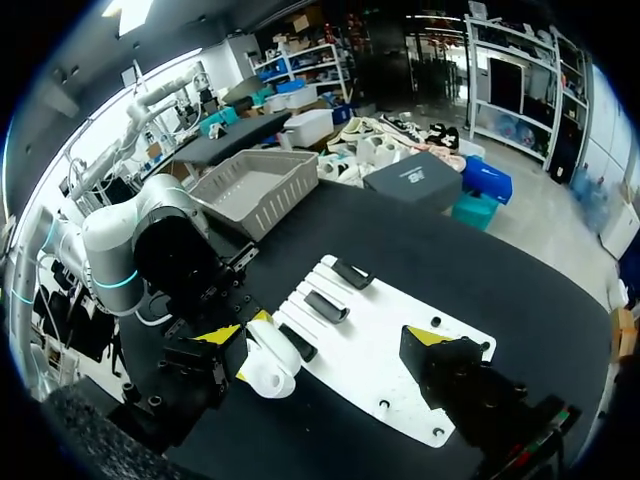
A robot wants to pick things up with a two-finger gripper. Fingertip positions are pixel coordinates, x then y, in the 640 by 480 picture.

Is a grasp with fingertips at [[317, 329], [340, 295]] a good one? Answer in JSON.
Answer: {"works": true}

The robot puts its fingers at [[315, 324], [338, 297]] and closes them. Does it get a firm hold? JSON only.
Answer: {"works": true}

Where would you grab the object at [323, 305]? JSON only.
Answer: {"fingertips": [[319, 324], [337, 300]]}

